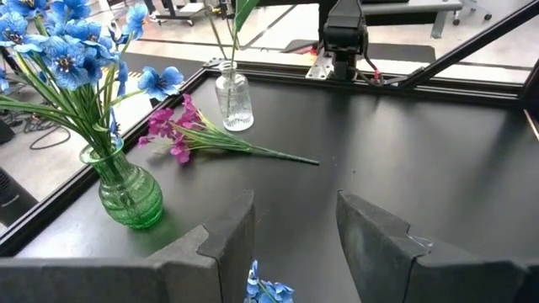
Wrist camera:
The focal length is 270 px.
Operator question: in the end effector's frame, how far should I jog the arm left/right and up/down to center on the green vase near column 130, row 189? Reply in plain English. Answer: Shift 19.4cm left and 10.7cm down.
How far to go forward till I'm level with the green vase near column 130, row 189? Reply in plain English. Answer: I'd say 21.6cm.
